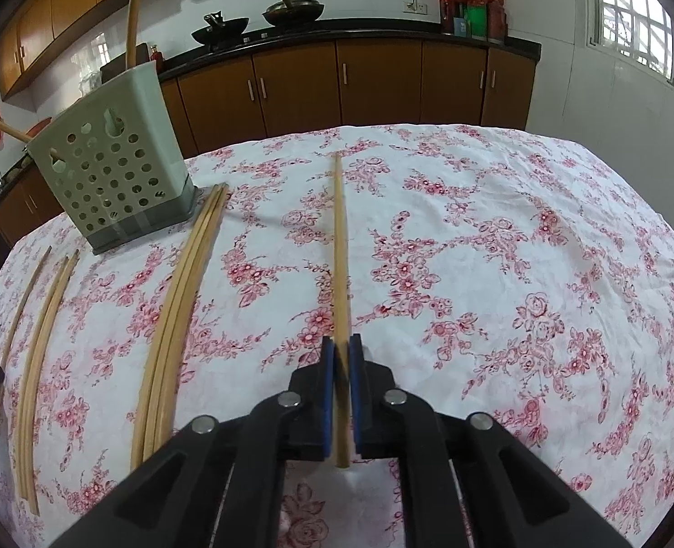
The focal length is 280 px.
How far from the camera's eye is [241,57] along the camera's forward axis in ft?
3.020

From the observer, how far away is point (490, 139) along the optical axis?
0.303 metres

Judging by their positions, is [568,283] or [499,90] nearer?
[568,283]

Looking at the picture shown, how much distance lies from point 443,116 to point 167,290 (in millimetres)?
1547

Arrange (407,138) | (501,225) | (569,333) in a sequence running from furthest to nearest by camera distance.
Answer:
(407,138)
(501,225)
(569,333)

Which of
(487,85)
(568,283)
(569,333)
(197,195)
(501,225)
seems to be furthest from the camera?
(487,85)

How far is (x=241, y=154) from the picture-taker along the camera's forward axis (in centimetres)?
29.5

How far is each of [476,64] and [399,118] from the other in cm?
55.5

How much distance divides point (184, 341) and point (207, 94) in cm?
135.7

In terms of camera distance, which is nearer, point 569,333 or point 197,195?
point 569,333

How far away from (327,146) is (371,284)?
0.200m

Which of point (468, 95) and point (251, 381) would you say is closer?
point (251, 381)

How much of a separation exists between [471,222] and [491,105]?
61.54 inches

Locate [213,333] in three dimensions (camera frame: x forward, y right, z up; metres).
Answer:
(0.143, -0.069, -0.033)

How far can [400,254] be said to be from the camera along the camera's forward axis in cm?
17.2

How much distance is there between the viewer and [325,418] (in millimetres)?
73

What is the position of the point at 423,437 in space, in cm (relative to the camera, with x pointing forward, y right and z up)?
(6.1, 2.2, -4.2)

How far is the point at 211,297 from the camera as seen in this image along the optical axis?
0.159 meters

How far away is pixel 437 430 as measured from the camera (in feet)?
0.206

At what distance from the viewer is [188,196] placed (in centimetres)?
22.3

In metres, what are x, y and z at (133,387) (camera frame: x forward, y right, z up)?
(0.120, -0.119, -0.066)

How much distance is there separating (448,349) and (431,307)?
0.085ft

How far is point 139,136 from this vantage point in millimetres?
152
